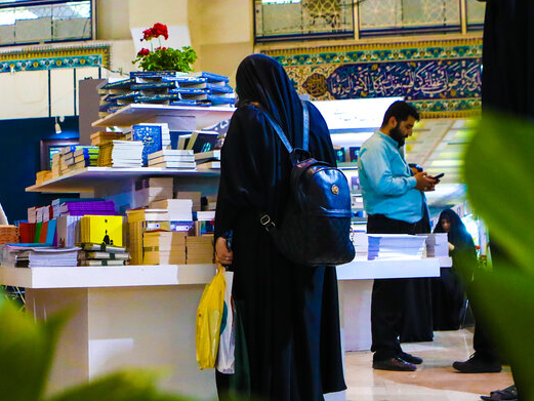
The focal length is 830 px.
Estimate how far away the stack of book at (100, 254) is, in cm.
273.6
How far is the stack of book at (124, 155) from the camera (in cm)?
323.8
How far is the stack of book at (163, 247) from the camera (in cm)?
280.7
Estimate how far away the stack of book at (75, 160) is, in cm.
347.9
